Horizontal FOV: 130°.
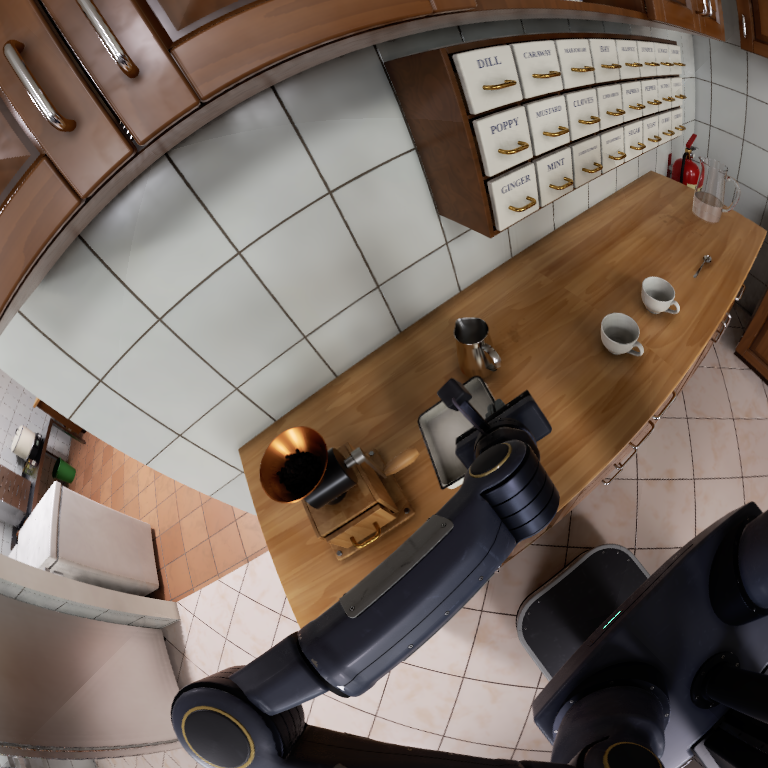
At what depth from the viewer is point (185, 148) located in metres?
0.378

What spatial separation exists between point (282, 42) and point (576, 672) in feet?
2.399

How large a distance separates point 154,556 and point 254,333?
2.197m

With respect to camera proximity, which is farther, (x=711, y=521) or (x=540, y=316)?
(x=711, y=521)

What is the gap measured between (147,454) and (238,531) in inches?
47.93

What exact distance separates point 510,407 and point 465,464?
0.281 feet

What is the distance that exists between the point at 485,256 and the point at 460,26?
59.1 cm

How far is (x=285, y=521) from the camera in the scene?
67.8 centimetres

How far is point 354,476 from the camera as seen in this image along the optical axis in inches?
21.13

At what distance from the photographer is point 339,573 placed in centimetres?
57.6

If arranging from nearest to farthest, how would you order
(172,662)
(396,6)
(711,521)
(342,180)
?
(396,6) → (342,180) → (711,521) → (172,662)

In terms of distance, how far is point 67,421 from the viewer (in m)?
2.955

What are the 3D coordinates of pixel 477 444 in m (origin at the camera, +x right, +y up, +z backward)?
(0.094, -0.061, -0.329)

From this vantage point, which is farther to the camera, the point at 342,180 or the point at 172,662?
the point at 172,662

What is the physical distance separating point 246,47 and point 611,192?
1.271 meters

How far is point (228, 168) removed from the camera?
43.7cm

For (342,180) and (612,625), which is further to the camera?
(342,180)

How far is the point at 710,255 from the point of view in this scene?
0.618m

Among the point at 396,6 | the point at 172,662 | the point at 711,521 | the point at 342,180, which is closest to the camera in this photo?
the point at 396,6

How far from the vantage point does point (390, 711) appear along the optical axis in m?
0.943

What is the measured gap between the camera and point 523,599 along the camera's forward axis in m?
1.068

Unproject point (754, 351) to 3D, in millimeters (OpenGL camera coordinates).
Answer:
(1870, 164, -958)

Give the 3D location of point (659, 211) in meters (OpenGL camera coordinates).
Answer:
(0.940, 0.589, -0.776)
